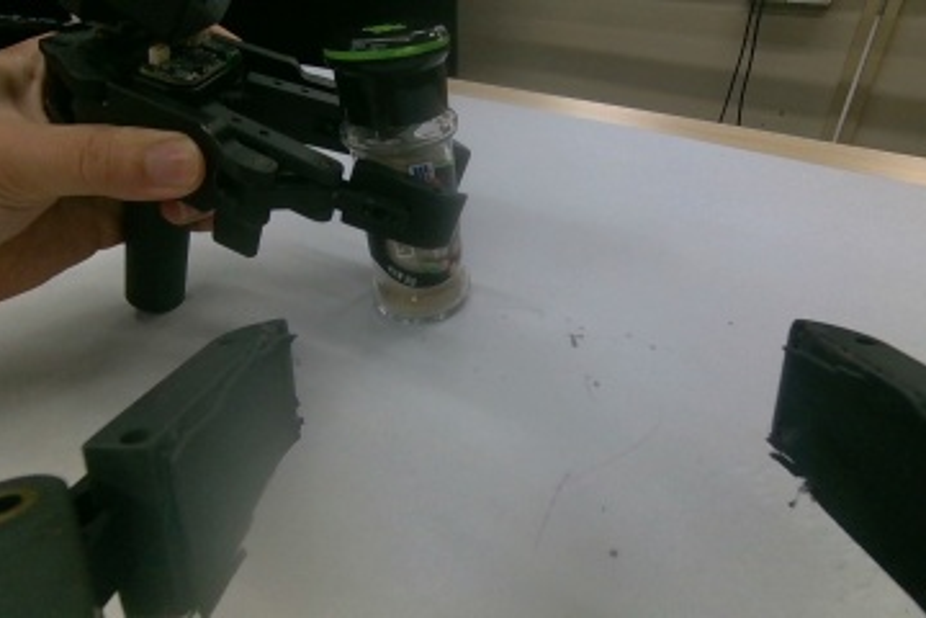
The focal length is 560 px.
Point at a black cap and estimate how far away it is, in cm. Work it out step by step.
Position in the image: (387, 60)
Endpoints: (338, 77), (443, 77)
Size in pixels = 443 - 338 = 105 px
Physical size: about 3.4 cm
Distance from the camera = focal length * physical size / size in pixels = 560 * 3.4 / 105 = 18.1 cm
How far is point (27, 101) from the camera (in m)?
0.175
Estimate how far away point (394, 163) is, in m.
0.189
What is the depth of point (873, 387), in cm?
7.3
